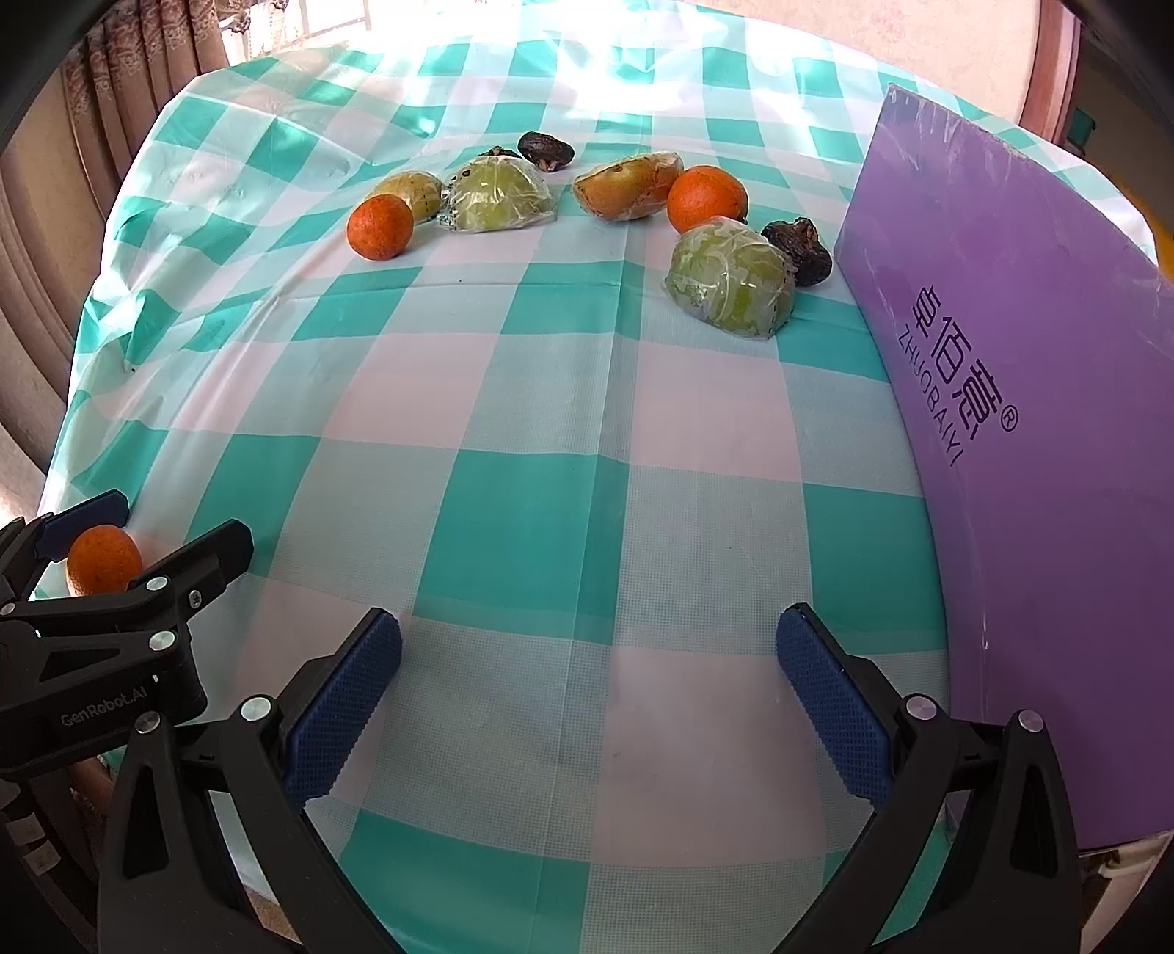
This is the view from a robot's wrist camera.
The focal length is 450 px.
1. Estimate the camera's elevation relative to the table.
11.7 centimetres.
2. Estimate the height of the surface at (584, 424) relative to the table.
0.0 centimetres.
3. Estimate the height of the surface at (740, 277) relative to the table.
2.4 centimetres.
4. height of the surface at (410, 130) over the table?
1.9 centimetres.
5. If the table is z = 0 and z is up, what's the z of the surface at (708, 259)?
2.6 centimetres.
